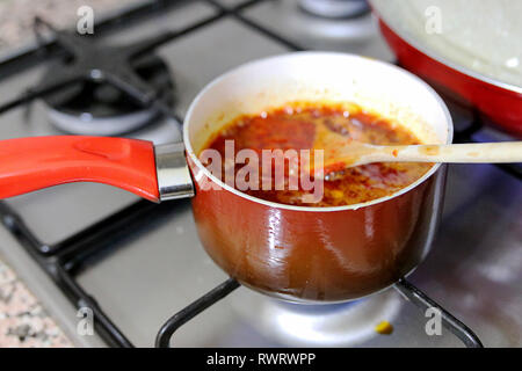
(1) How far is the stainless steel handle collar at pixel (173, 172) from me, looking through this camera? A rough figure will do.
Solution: 0.51 m
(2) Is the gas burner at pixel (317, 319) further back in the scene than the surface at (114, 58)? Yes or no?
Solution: no
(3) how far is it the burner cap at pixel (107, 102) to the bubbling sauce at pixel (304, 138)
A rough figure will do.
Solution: 0.15 m
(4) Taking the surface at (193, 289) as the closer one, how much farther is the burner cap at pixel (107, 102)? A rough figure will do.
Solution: 0.10 m
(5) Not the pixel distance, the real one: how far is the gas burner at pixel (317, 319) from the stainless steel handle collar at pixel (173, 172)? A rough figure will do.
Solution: 0.12 m
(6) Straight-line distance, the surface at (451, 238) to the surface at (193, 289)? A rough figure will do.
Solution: 0.16 m
